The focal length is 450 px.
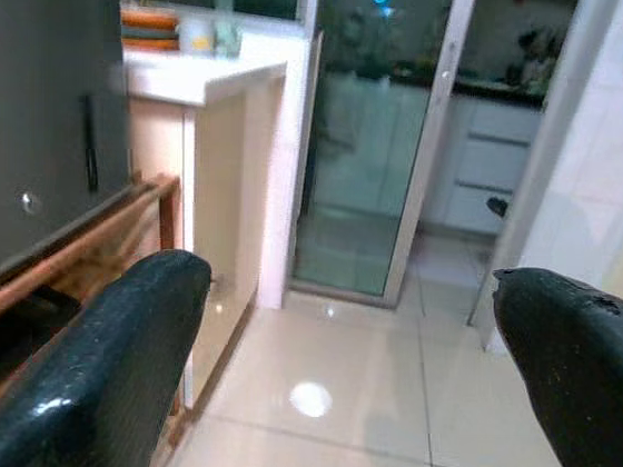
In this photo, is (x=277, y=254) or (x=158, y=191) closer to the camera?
(x=158, y=191)

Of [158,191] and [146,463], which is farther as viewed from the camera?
[158,191]

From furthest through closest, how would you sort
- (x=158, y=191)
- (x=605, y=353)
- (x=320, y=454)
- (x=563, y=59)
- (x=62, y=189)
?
1. (x=563, y=59)
2. (x=320, y=454)
3. (x=158, y=191)
4. (x=62, y=189)
5. (x=605, y=353)

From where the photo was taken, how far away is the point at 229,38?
1.040 m

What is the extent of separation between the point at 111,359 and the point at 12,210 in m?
0.451

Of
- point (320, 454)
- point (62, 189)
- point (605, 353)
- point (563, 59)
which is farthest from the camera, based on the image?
point (563, 59)

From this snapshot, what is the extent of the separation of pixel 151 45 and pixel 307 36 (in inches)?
15.29

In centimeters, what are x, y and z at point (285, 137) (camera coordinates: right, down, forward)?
(-7.1, -25.8, 120.8)

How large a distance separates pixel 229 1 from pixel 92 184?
92.2 cm

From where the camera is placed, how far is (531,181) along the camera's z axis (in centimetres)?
127.0

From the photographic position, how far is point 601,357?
0.068m

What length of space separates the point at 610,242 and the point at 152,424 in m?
1.375

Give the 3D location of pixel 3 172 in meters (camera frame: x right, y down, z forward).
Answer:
(-0.280, -0.055, 0.412)

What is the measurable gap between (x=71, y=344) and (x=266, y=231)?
1266 millimetres

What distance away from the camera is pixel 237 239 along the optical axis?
1.067 meters

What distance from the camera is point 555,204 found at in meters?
1.174

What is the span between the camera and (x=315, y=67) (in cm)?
122.1

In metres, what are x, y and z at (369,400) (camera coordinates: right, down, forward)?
(0.144, 0.416, 1.123)

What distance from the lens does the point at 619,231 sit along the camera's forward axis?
1.169 meters

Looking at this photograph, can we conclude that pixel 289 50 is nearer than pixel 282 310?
Yes

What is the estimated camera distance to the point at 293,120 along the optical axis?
3.904 ft

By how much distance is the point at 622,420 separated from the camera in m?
0.064

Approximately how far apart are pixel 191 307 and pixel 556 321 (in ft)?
0.228
